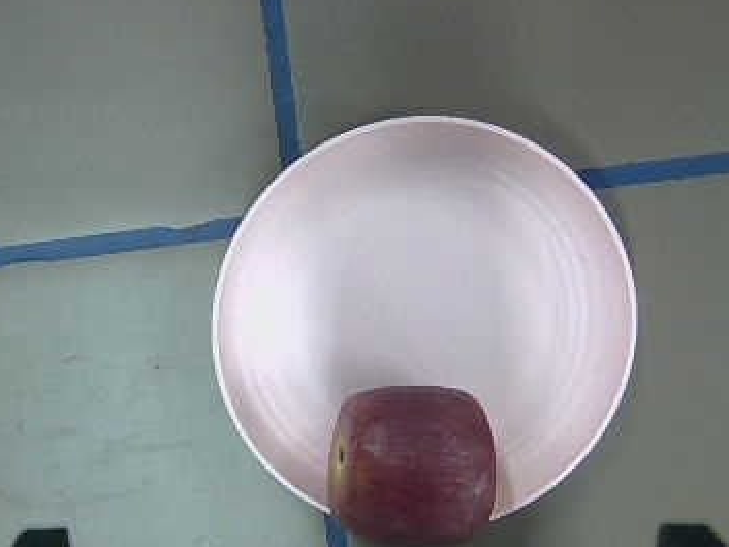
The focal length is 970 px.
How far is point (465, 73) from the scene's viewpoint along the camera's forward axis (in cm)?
45.9

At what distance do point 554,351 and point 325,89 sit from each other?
16.7 cm

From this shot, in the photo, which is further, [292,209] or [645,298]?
[645,298]

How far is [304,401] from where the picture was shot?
470mm

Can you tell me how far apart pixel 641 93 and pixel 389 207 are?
12.9cm

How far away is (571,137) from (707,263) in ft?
0.300

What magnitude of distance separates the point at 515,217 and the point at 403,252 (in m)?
0.055

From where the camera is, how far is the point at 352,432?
415 millimetres

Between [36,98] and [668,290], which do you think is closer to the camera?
[36,98]

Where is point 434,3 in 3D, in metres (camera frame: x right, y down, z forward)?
(0.032, -0.124, 0.453)

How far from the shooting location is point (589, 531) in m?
0.497

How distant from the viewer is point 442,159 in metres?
0.453

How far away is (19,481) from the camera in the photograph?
0.469m

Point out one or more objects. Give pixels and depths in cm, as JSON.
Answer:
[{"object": "apple", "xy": [416, 463], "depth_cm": 40.4}]

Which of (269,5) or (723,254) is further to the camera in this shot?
(723,254)

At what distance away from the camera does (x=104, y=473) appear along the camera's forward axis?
1.550 feet

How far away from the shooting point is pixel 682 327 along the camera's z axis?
1.592 ft

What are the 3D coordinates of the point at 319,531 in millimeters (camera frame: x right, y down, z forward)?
(-23, 131, 486)
